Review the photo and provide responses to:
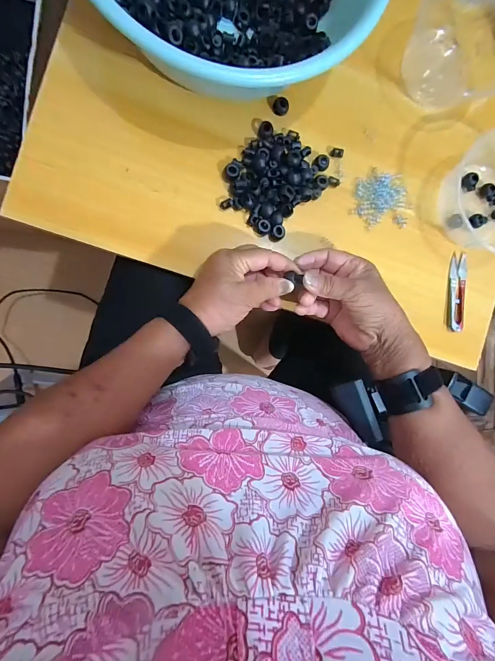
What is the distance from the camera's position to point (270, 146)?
0.36 m

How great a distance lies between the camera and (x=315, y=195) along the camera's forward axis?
1.208 ft

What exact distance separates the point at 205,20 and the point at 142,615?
484 mm

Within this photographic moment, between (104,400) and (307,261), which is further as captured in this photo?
(307,261)

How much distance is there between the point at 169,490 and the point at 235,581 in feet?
0.19

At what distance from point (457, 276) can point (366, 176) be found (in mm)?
178

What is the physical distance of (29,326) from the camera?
2.545 feet

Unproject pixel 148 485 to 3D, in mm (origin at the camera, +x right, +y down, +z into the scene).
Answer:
(-57, 89, 180)

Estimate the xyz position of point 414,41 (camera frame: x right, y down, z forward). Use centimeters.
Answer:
(20.1, -34.8, 37.8)

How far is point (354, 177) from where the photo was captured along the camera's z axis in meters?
0.38

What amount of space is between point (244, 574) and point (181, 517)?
0.04 meters

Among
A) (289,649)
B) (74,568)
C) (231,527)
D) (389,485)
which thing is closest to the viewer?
(289,649)

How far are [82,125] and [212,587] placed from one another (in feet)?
1.36

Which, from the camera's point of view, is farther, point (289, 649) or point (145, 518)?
point (145, 518)

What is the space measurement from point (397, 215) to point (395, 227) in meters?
0.01

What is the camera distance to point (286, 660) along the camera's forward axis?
0.12 m

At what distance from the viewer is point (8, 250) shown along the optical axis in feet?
2.49

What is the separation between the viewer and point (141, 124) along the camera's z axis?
0.35 meters

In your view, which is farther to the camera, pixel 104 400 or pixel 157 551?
pixel 104 400

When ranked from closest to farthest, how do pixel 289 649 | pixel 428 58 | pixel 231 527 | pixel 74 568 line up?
pixel 289 649, pixel 74 568, pixel 231 527, pixel 428 58

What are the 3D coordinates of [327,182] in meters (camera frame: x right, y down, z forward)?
(0.094, -0.174, 0.369)

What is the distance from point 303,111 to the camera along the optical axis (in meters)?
0.37

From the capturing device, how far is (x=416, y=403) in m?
0.30
